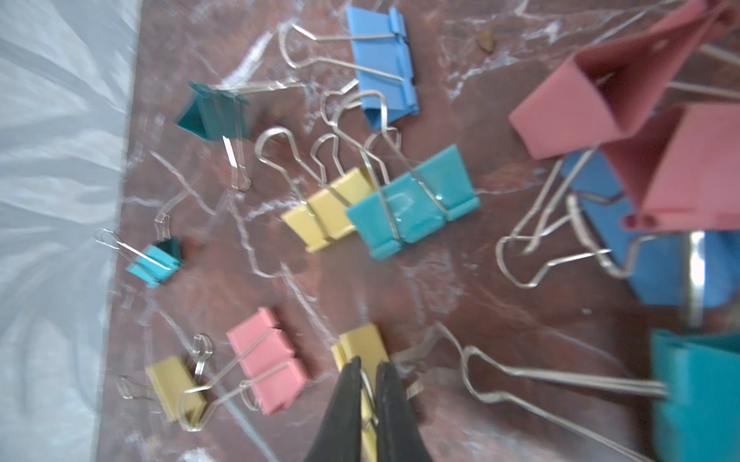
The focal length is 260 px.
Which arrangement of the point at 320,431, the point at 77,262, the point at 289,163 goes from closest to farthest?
the point at 320,431 < the point at 289,163 < the point at 77,262

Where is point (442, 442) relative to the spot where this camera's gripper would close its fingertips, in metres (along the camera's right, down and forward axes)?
(0.032, 0.035, 0.017)

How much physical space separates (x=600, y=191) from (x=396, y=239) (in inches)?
2.78

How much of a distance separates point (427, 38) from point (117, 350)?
0.406 metres

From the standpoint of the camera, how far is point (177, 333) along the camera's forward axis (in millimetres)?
226

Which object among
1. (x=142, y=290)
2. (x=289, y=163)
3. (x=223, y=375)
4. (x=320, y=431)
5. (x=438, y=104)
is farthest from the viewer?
(x=142, y=290)

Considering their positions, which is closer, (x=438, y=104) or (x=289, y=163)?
(x=438, y=104)

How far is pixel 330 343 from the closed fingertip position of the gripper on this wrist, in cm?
5.5

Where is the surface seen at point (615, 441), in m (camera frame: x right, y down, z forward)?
(0.080, 0.065, 0.084)

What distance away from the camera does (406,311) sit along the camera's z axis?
124 millimetres

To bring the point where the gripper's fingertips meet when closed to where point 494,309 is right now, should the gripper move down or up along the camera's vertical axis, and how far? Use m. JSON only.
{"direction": "up", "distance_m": 0.020}

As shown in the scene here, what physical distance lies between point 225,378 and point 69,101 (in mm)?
385

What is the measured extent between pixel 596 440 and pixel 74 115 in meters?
0.540

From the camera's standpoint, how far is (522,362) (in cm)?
9.9

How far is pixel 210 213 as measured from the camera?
0.213 meters

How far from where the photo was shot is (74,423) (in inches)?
13.21

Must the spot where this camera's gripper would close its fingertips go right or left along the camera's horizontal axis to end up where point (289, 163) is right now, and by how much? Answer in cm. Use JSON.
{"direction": "left", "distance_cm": 5.2}

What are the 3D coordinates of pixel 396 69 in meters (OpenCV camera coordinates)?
(0.013, -0.071, 0.123)

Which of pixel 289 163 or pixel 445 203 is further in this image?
pixel 289 163

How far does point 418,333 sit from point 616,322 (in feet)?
0.231

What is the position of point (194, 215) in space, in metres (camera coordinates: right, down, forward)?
(-0.151, -0.012, 0.225)

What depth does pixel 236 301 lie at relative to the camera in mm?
189

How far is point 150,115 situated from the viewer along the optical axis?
11.23 inches

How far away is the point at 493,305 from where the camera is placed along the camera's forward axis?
105mm

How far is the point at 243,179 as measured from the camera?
19.4cm

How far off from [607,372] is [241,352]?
6.68 inches

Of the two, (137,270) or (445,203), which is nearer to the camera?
(445,203)
